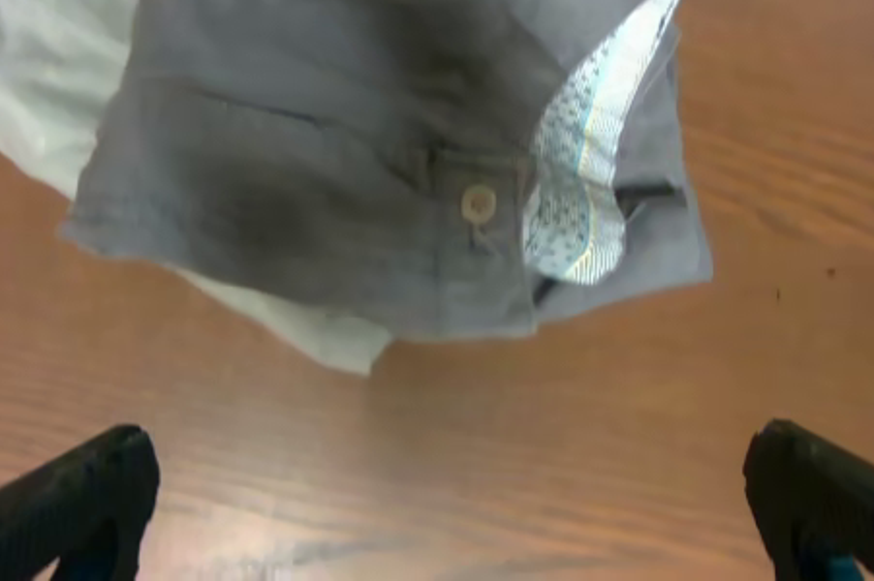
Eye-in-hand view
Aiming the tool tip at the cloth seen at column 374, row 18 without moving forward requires 1.3 inches left and 1.5 inches up.
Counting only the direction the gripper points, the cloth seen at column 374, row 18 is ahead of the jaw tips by 7.9 inches.
